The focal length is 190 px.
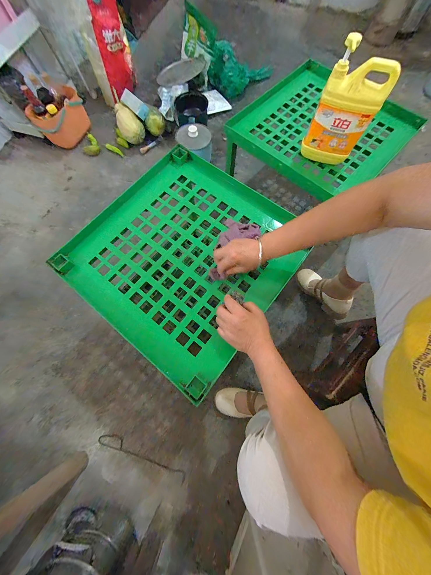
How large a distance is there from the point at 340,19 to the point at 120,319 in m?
2.483

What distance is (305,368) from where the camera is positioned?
716mm

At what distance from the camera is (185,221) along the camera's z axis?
0.539 meters

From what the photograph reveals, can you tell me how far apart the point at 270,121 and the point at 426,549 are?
3.209 ft

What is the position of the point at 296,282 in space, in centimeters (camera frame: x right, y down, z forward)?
(33.9, -2.1, 80.1)

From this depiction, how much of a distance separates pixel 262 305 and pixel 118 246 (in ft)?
1.342

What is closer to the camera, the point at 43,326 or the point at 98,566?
the point at 98,566

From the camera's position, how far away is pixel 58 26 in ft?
3.168

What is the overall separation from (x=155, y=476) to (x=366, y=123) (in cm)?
125.0

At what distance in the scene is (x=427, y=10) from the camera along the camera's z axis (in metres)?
1.232

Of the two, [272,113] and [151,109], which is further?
[151,109]

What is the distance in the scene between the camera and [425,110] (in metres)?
1.158

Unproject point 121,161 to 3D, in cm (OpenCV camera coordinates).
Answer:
(-51.2, -68.3, 104.5)

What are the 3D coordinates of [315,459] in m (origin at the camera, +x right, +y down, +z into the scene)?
(0.130, 0.223, 0.249)

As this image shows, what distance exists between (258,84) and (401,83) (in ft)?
3.130

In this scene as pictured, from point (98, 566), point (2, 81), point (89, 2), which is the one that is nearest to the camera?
point (98, 566)

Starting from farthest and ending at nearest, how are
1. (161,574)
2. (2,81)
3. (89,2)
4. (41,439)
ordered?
(2,81)
(89,2)
(41,439)
(161,574)

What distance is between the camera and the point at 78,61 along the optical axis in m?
1.079

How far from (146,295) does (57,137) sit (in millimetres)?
1196

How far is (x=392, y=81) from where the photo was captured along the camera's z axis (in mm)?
436

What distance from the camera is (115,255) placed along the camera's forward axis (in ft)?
1.673

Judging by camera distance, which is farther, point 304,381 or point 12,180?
point 12,180

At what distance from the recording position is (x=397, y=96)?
1291 millimetres
